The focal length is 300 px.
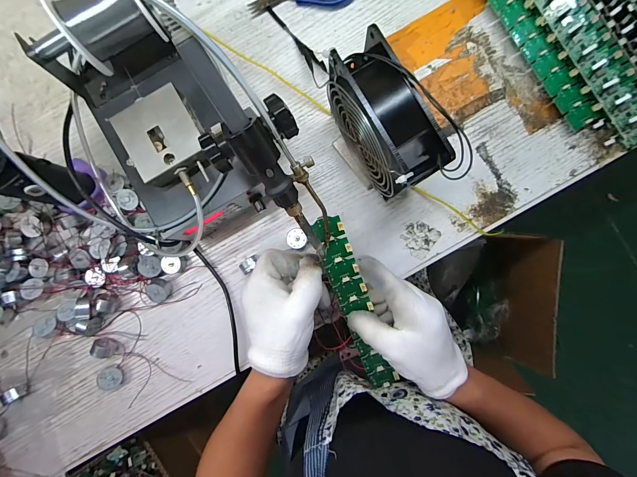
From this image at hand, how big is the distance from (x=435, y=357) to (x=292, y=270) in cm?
14.9

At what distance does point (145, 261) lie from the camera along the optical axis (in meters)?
0.34

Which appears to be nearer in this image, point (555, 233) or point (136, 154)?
point (136, 154)

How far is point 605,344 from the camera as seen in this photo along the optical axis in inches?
41.43

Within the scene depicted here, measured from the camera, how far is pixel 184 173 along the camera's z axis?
271 millimetres

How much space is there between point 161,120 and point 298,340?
22.1cm

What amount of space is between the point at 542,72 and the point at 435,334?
0.30 m

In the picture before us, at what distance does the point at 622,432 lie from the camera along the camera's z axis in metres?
1.06

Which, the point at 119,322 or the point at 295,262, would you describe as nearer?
the point at 295,262

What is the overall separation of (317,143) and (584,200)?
3.736 ft

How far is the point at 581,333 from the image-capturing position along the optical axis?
3.586 feet

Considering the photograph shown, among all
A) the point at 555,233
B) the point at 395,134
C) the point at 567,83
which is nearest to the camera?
the point at 395,134

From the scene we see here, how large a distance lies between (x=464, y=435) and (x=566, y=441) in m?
0.16

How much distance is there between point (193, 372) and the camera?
1.146ft

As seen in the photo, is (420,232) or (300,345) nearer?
(300,345)

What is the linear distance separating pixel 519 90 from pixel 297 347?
1.199ft

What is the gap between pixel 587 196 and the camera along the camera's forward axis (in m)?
1.03

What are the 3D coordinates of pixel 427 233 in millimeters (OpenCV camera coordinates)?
(124, -6, 345)

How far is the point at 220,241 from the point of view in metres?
0.35

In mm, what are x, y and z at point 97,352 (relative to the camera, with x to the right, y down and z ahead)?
(-239, 124, 330)

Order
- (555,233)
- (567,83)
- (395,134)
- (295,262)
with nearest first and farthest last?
(395,134) < (295,262) < (567,83) < (555,233)

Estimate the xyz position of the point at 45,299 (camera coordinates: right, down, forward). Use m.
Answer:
(-0.312, 0.070, 0.349)

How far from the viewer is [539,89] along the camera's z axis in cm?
33.8
